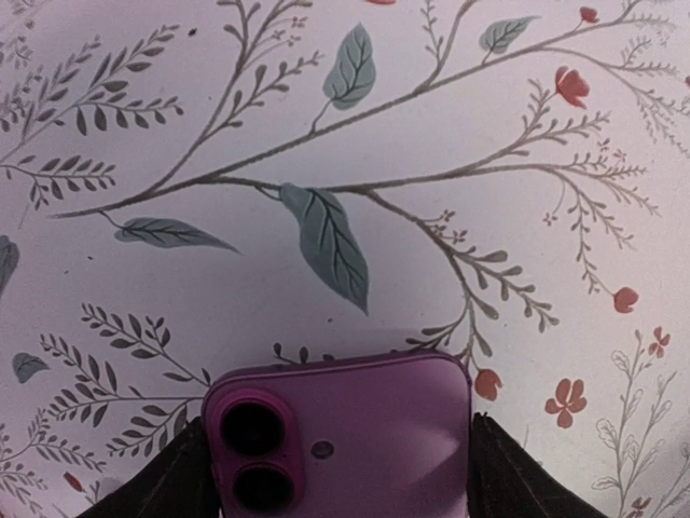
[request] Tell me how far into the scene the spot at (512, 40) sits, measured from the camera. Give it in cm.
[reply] 10.1 cm
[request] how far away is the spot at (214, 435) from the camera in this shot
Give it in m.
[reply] 0.083 m
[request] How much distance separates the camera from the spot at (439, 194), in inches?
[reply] 3.9 in
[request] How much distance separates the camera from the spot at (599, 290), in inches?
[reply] 3.8 in
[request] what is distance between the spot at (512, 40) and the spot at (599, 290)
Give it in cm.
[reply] 8.8 cm
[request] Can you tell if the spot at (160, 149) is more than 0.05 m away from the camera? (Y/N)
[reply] Y
